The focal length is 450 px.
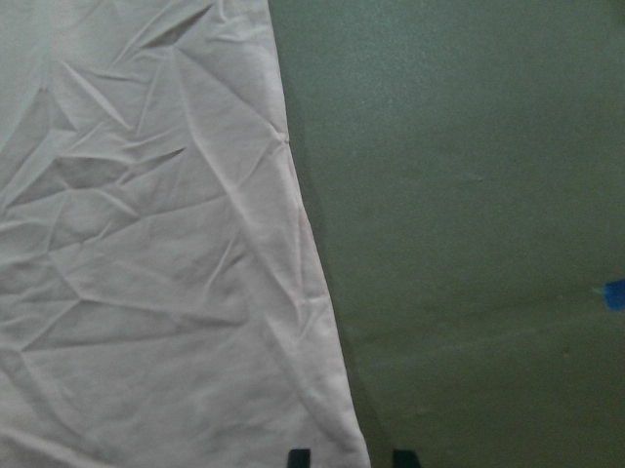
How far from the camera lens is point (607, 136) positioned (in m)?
0.177

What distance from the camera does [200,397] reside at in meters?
0.170

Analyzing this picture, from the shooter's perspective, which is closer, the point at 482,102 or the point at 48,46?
the point at 482,102

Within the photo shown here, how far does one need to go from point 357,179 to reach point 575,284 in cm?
8.9

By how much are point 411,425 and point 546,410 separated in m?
0.046

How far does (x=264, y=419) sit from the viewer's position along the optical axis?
0.539 feet

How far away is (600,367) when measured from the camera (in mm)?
155

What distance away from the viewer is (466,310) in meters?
0.166

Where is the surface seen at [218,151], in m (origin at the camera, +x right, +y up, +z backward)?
(-0.041, 0.035, -0.196)

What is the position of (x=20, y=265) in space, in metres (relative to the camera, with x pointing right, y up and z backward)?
(-0.126, -0.014, -0.194)

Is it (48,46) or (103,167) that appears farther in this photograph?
(48,46)

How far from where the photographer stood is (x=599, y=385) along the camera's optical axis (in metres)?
0.154

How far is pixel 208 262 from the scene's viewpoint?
0.183m

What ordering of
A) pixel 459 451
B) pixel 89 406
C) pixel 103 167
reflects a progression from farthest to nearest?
pixel 103 167 > pixel 89 406 > pixel 459 451

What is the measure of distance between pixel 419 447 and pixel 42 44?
0.251 m

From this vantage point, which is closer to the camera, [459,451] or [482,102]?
[459,451]

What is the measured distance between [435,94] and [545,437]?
0.136 metres

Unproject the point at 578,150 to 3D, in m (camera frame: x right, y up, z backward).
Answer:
(0.104, 0.032, -0.177)

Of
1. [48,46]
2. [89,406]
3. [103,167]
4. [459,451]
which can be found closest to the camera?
[459,451]

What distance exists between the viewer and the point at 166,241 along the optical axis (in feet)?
0.618

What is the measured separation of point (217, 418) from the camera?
16.7cm

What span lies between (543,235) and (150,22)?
0.203 metres

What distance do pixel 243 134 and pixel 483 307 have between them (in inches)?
4.75
